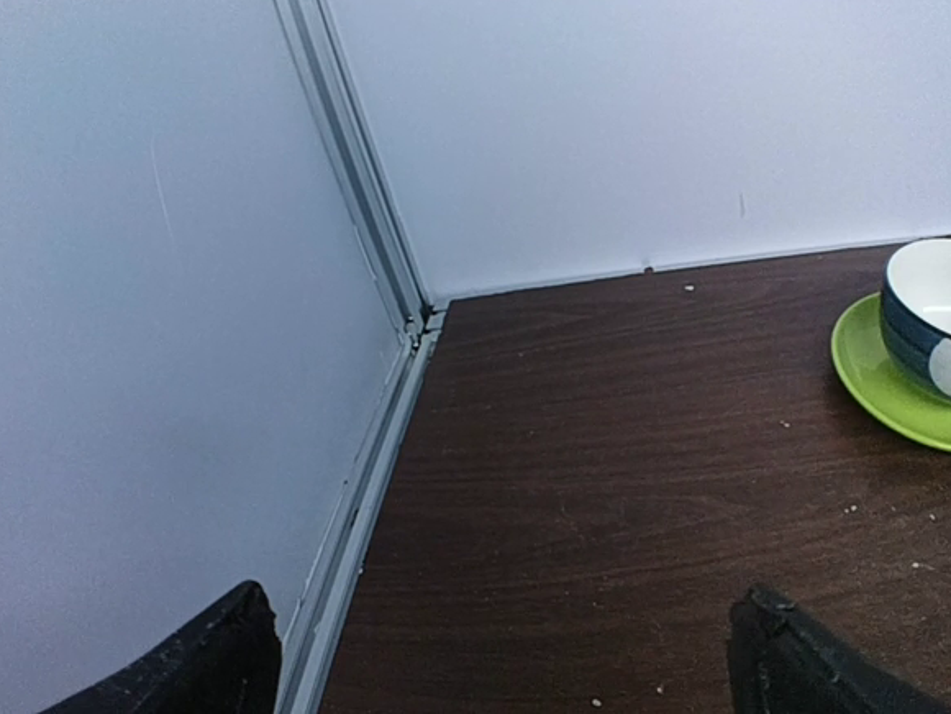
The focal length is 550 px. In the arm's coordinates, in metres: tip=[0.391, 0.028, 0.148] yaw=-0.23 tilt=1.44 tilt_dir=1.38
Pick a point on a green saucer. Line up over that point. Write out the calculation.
Green saucer: pixel (933, 422)
Going straight down, the gripper lands: below the picture
Gap right in the picture ≈ 0.213 m
Gap up in the picture ≈ 0.127 m
Picture right, in the arm's axes = (cos(yaw), sin(yaw)) = (cos(-0.23), sin(-0.23)) = (0.974, -0.228)
Picture up, in the arm's axes = (-sin(yaw), cos(yaw)) = (0.228, 0.974)
Move = gap right × picture right + gap up × picture up = 0.213 × (0.974, -0.228) + 0.127 × (0.228, 0.974) = (0.236, 0.075) m
New position = tip + move = (0.391, 0.028) + (0.236, 0.075) = (0.627, 0.103) m
Distance to move = √(0.236² + 0.075²) = 0.248 m
Already lined up (within 0.02 m)? 0.248 ≥ 0.02, so no
